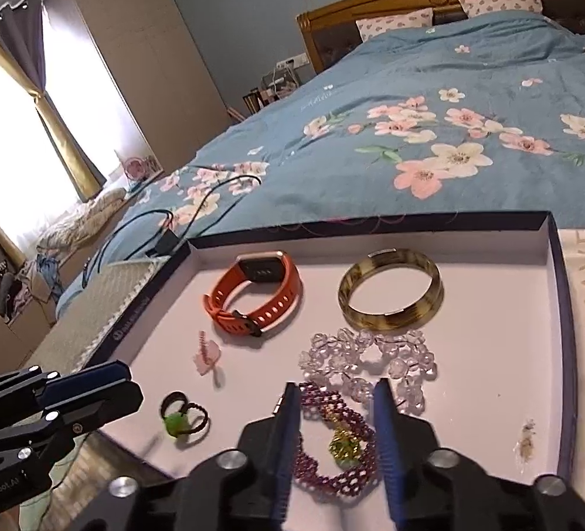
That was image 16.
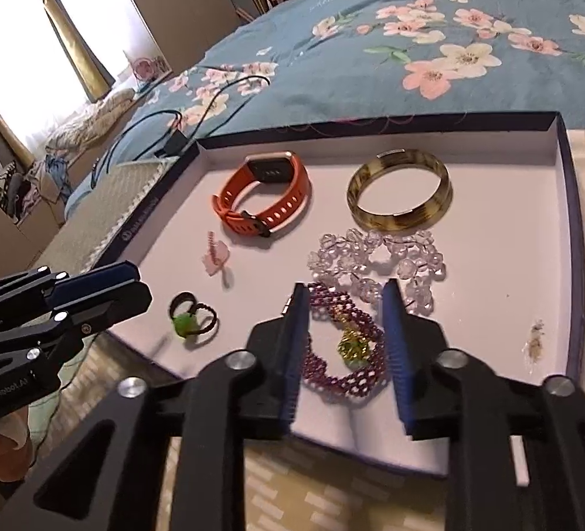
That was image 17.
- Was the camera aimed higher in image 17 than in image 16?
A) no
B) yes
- A
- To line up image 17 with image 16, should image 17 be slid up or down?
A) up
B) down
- B
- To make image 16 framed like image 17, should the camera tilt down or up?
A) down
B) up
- A
